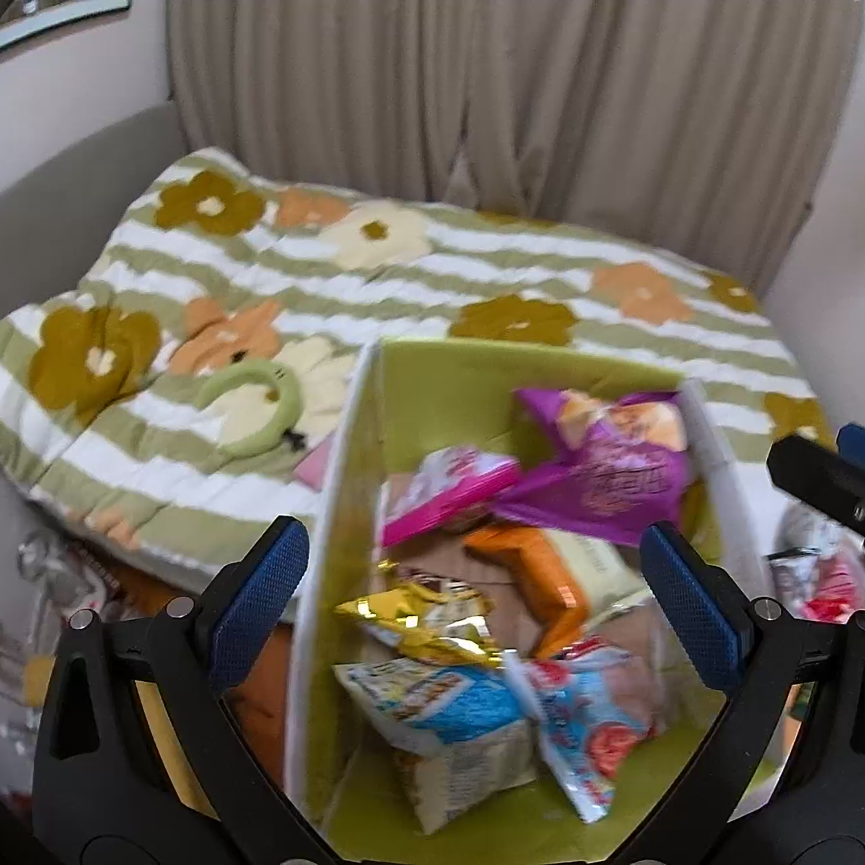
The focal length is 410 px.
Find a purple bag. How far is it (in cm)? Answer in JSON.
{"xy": [617, 476], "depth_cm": 23.4}
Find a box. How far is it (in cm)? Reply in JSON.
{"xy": [422, 398], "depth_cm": 28.4}
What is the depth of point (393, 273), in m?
0.808
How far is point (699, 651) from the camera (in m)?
0.070
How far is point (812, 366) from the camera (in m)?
0.915
